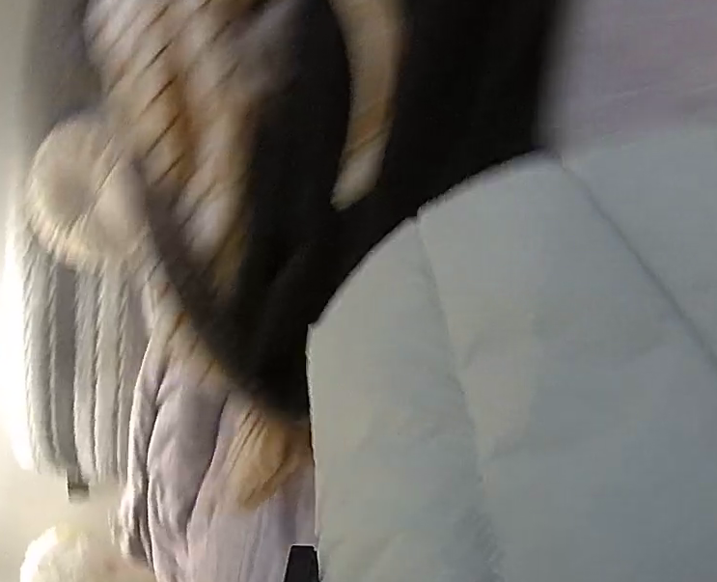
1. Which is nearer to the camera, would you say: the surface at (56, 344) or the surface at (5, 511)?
surface at (56, 344)
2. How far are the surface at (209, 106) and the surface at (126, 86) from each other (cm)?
7
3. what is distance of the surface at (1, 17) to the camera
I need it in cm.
127
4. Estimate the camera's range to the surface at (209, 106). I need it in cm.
34
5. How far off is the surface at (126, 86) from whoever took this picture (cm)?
35
